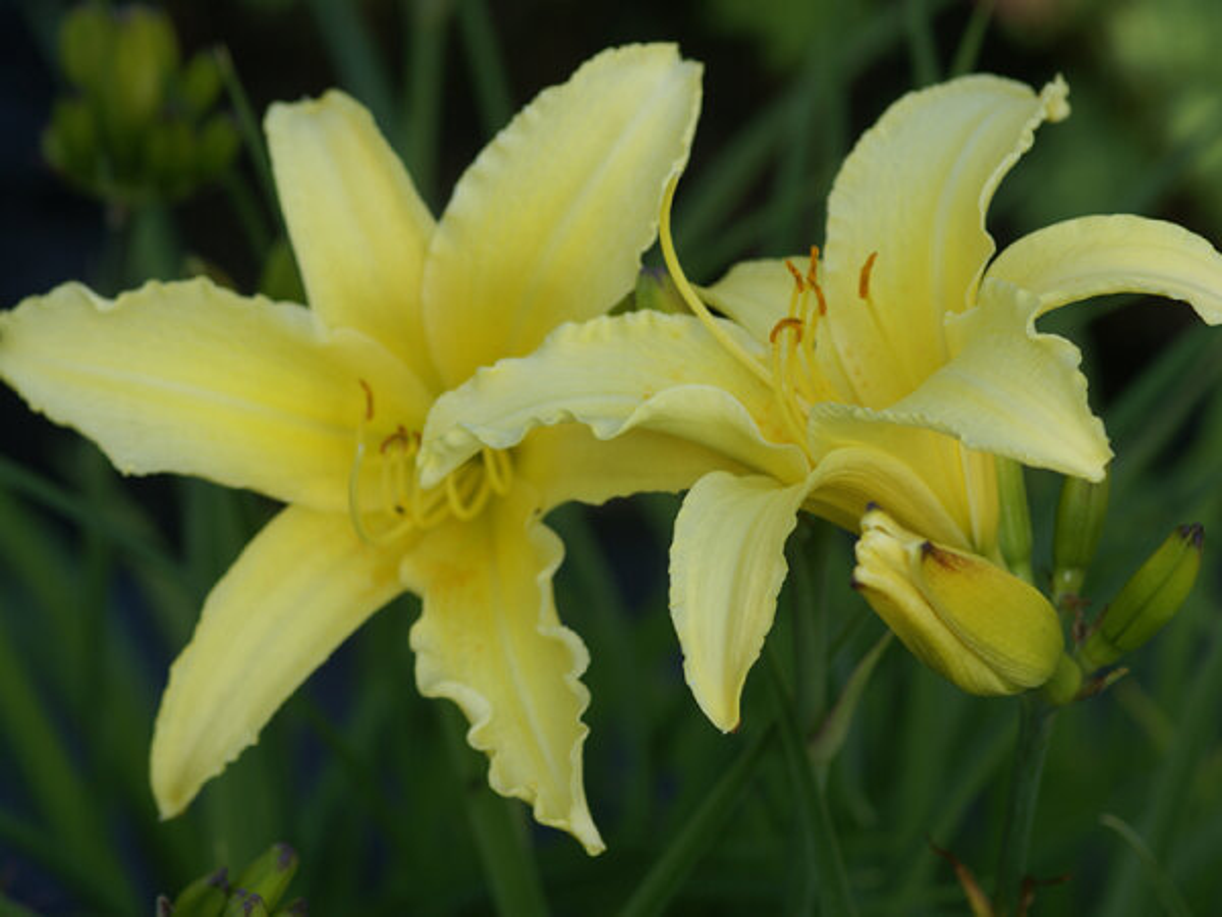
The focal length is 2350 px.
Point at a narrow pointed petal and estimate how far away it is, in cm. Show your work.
Pixel: (616, 394)
Edges: (436, 402), (770, 390)
Size in pixels = √((770 - 436)² + (402 - 390)²) = 334 px
Physical size ≈ 7.0 cm
Distance from the camera = focal length · physical size / size in pixels = 2350 · 7.0 / 334 = 49.3 cm
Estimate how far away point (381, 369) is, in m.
0.577
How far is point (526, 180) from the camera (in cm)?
55.7
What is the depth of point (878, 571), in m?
0.453
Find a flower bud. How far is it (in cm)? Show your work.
Pixel: (958, 610)
Edges: (858, 543), (1051, 673)
Size in pixels = √((1051 - 858)² + (673 - 543)²) = 233 px
Physical size ≈ 4.6 cm
Distance from the camera = focal length · physical size / size in pixels = 2350 · 4.6 / 233 = 46.4 cm
